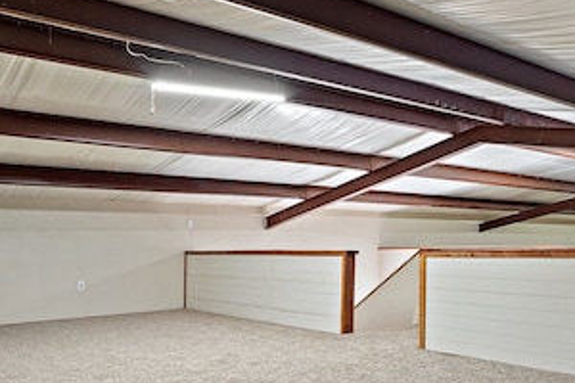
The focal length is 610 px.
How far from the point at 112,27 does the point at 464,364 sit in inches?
132

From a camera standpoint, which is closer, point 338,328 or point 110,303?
point 338,328

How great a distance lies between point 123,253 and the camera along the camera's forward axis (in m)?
8.03

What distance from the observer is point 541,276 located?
4.39 metres

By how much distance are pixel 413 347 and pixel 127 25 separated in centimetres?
351

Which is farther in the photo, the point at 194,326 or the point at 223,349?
the point at 194,326

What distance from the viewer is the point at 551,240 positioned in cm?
1314

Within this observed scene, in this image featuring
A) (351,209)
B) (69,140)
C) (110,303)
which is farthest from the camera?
(351,209)

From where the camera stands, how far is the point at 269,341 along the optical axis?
18.1ft

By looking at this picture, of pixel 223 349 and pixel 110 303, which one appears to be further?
pixel 110 303

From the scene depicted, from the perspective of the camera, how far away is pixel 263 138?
5.92 m

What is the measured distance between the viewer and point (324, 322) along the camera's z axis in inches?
238

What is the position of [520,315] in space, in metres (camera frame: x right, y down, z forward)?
(1.79, 0.95, 4.49)

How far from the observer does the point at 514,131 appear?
16.8 feet

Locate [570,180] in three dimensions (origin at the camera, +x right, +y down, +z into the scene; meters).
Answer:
(4.48, -0.16, 9.37)

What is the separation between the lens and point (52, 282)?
7.47m

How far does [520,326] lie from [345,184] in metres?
3.42

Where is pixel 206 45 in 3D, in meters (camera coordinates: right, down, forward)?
(-0.44, -0.80, 3.43)

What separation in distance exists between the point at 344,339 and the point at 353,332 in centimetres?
41

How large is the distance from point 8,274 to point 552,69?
6204 millimetres

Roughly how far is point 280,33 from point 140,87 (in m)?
1.41

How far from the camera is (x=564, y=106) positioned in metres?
4.30

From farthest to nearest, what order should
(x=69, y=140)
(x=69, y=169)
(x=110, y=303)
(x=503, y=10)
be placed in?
(x=110, y=303) → (x=69, y=169) → (x=69, y=140) → (x=503, y=10)
